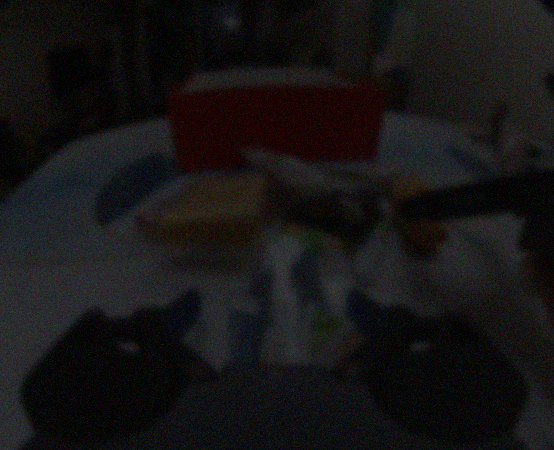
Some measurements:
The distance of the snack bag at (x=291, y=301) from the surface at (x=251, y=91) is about 243 mm.
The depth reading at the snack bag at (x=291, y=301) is 127 mm.
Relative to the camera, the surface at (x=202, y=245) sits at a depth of 194 mm.
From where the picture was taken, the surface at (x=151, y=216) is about 214 mm away.
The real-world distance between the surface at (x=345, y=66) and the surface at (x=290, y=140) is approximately 1930 mm.
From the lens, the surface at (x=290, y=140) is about 320 mm away.
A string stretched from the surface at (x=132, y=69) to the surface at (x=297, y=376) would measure 5064 mm.
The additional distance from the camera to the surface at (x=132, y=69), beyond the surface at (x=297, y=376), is 3344 mm.
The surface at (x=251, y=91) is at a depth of 267 mm.
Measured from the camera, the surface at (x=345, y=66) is 1724 mm away.
